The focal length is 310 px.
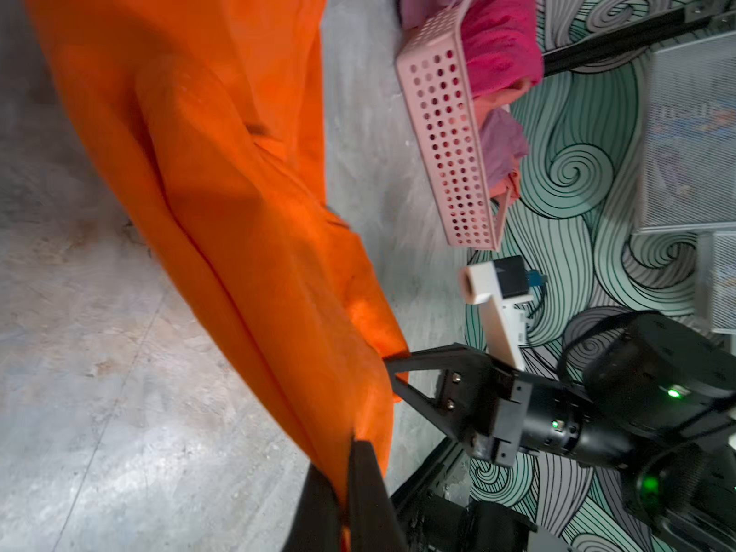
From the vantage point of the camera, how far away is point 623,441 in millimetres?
245

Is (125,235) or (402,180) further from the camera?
(402,180)

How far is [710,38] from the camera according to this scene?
0.521m

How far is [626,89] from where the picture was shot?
0.626 metres

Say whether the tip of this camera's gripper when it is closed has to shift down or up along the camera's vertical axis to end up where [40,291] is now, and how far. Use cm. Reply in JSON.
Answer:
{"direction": "up", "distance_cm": 4.6}

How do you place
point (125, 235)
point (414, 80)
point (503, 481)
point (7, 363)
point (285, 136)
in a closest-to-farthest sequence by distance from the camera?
point (7, 363) < point (125, 235) < point (285, 136) < point (414, 80) < point (503, 481)

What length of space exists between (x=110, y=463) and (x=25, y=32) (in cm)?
18.5

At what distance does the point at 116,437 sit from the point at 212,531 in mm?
95

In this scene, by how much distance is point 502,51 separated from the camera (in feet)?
1.438

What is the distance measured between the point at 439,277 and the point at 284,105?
38.7cm

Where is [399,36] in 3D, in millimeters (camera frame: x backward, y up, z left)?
(-395, 280, -37)

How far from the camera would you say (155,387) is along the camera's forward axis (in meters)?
0.162

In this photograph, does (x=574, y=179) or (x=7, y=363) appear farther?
(x=574, y=179)

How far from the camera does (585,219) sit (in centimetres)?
65.9

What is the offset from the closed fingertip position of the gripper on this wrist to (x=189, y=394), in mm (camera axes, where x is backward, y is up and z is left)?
(-85, -16, 101)

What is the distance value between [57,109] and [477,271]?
0.263 m

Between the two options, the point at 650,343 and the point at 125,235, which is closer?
the point at 125,235

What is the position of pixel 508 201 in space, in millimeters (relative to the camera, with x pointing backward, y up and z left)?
(-625, 134, -267)

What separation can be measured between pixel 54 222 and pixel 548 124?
2.660 ft

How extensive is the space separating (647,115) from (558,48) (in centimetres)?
22.0

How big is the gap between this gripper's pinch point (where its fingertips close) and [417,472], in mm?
456

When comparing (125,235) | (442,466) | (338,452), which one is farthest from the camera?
(442,466)

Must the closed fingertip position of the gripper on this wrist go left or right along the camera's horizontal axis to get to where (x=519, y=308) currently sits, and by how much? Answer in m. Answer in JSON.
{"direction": "right", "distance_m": 0.133}

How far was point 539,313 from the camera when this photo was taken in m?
0.696

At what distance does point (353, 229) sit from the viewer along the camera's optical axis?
316 millimetres

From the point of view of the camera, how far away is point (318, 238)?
23.1 cm

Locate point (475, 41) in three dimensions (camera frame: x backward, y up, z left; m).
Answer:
(-0.443, 0.300, -0.145)
